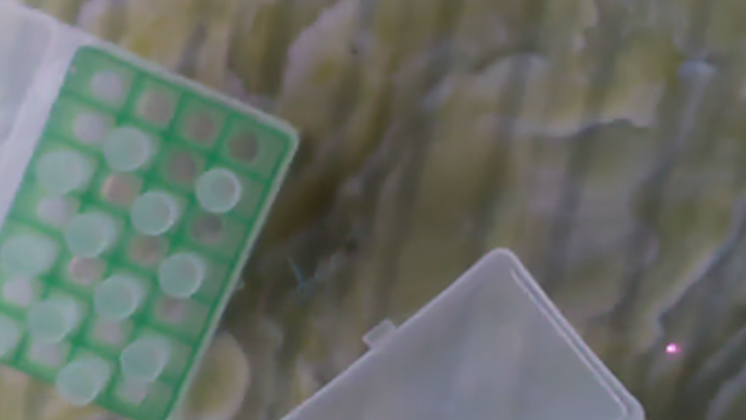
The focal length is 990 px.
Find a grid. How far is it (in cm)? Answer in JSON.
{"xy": [210, 133], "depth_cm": 35.9}
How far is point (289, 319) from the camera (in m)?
0.502
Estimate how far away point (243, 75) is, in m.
0.490
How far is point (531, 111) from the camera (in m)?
0.491
